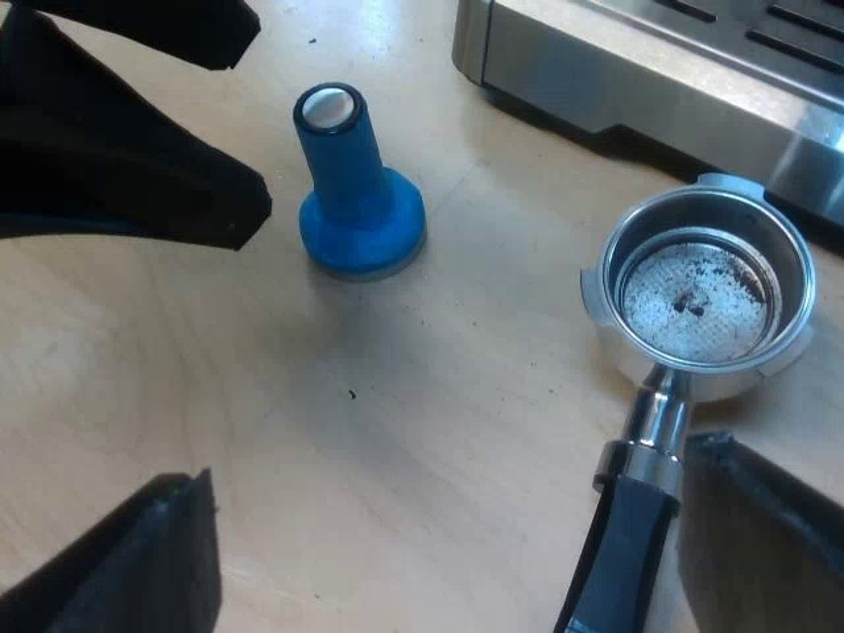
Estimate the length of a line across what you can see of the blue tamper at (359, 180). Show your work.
True span ≈ 7.3 cm
Edges: (355, 88), (365, 277)
Span in pixels = sqrt((365 - 355)^2 + (277 - 88)^2) = 189 px
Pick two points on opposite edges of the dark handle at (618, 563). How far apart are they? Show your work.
True span ≈ 2.1 cm
Edges: (581, 551), (655, 576)
Span in pixels = sqrt((655 - 581)^2 + (576 - 551)^2) = 78 px
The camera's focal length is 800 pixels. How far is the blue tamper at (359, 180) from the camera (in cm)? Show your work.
Distance from the camera = focal length * true span / span in pixels = 800 * 7.3 / 189 = 30.9 cm
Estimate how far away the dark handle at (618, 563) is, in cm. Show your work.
Distance from the camera = focal length * true span / span in pixels = 800 * 2.1 / 78 = 21.5 cm
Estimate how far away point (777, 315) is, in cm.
23.7
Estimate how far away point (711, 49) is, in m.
0.28
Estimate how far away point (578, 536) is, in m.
0.26
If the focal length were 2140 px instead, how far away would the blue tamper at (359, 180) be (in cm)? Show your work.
Distance from the camera = focal length * true span / span in pixels = 2140 * 7.3 / 189 = 82.7 cm
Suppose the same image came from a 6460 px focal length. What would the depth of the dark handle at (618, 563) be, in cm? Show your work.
Distance from the camera = focal length * true span / span in pixels = 6460 * 2.1 / 78 = 173.9 cm
